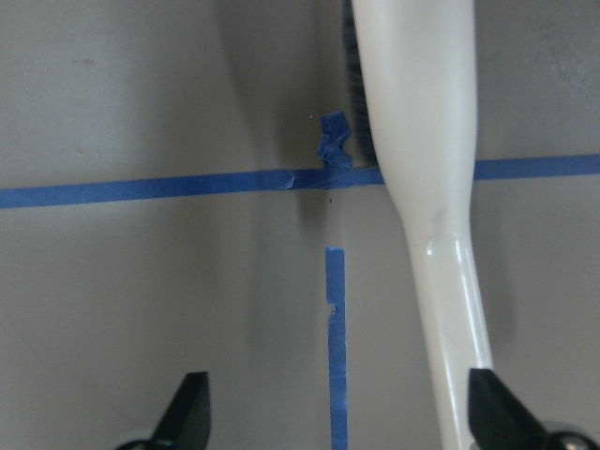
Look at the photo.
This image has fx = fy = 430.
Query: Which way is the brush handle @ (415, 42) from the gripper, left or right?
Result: right
